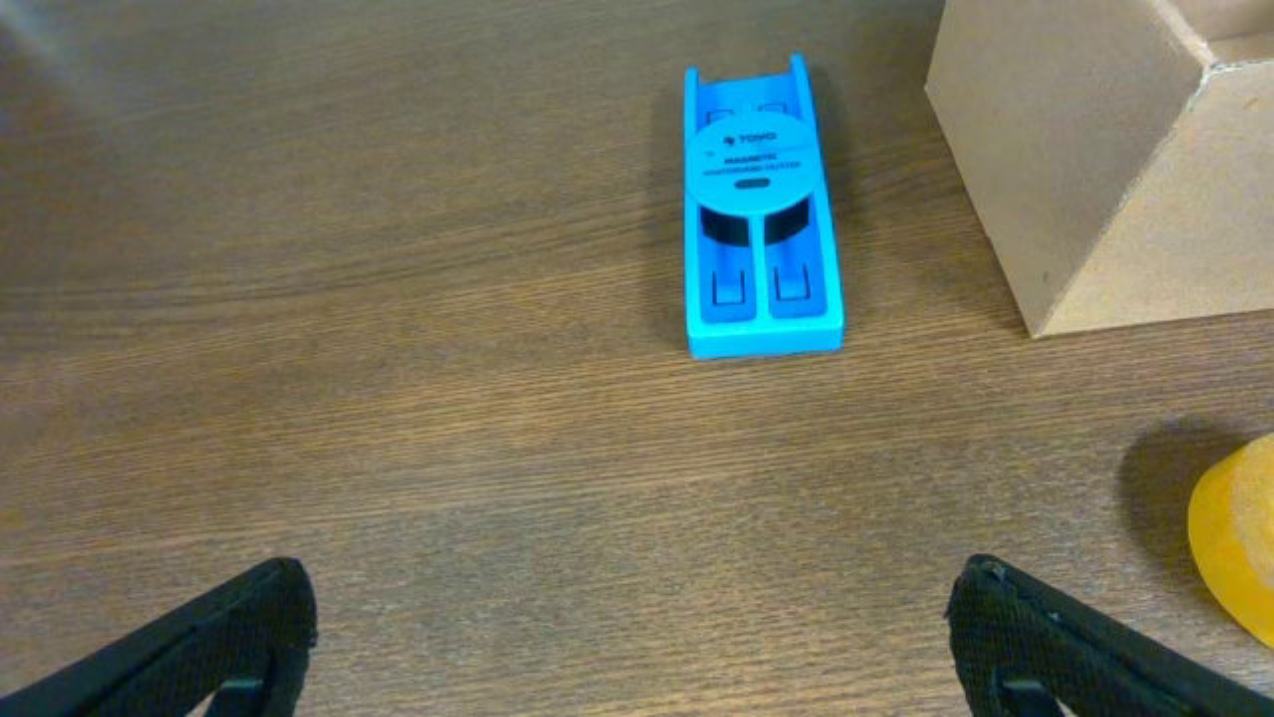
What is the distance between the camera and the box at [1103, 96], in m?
0.165 m
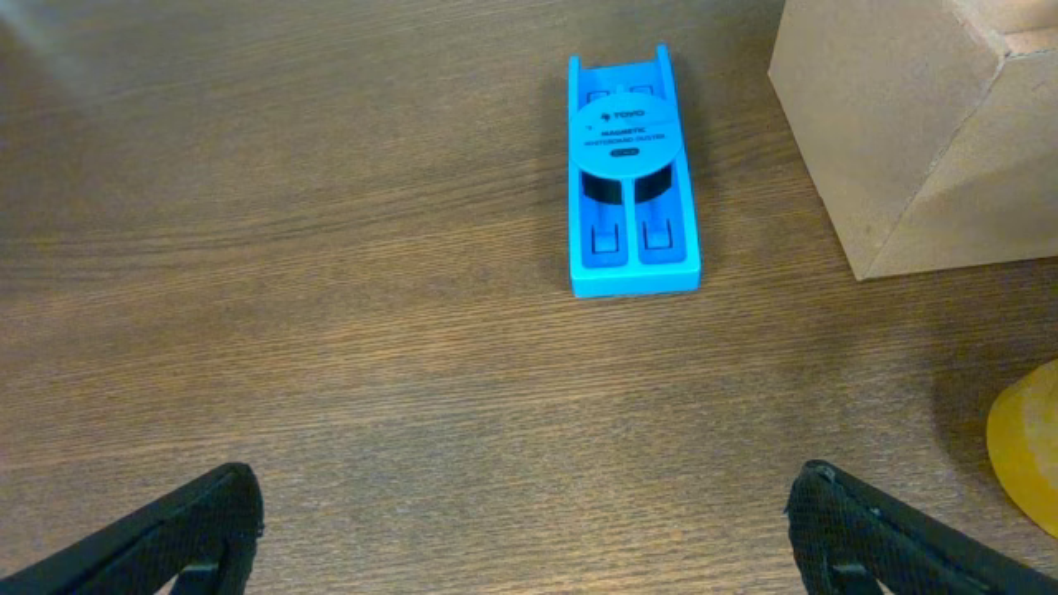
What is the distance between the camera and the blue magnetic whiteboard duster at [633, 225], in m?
0.222 m
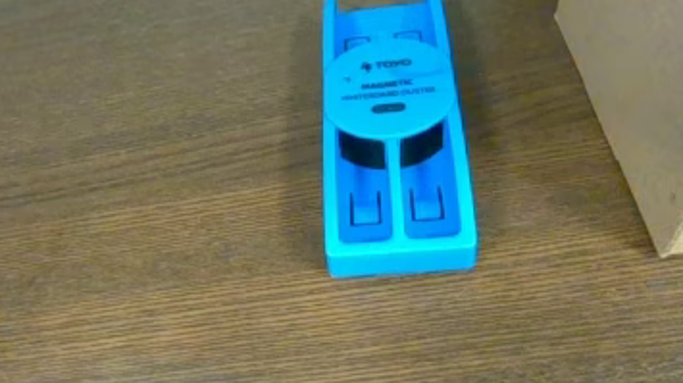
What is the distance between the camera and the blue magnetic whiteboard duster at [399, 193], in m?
0.223 m
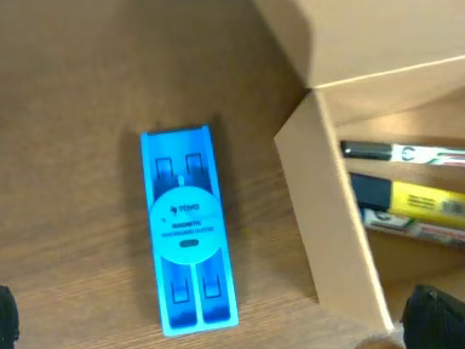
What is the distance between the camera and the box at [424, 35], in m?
0.237 m
